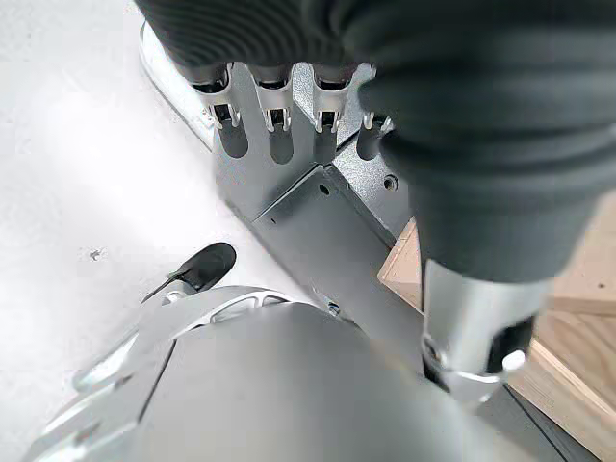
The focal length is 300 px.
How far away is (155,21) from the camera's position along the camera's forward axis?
0.08 m

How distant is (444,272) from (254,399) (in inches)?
2.34

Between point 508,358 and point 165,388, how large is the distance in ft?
0.34

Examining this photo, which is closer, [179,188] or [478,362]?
[478,362]

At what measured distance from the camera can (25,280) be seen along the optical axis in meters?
0.51

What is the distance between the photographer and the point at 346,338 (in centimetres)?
10.2

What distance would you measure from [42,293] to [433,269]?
0.67 meters

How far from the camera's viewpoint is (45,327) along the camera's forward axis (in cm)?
51.1

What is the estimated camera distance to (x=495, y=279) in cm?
6.3

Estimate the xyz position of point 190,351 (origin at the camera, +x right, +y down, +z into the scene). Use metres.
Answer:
(-0.049, 0.041, 0.118)

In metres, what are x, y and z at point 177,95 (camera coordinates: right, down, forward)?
(-0.247, -0.276, 0.548)

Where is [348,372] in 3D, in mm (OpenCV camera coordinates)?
(10, 35, 84)

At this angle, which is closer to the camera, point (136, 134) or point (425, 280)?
point (425, 280)

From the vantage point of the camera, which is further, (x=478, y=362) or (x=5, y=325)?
(x=5, y=325)

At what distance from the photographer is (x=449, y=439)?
67mm

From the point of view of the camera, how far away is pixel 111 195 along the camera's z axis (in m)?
0.57

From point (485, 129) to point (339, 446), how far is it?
0.07 m

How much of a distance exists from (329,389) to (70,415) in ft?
0.40

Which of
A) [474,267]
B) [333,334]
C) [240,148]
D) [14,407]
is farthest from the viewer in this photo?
[14,407]

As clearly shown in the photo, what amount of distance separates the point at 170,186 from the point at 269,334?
59.0cm

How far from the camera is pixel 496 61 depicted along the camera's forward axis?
4.3 centimetres

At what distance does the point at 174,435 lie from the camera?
81 millimetres

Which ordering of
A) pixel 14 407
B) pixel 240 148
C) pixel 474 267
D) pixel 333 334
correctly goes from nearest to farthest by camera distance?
pixel 474 267 < pixel 333 334 < pixel 240 148 < pixel 14 407
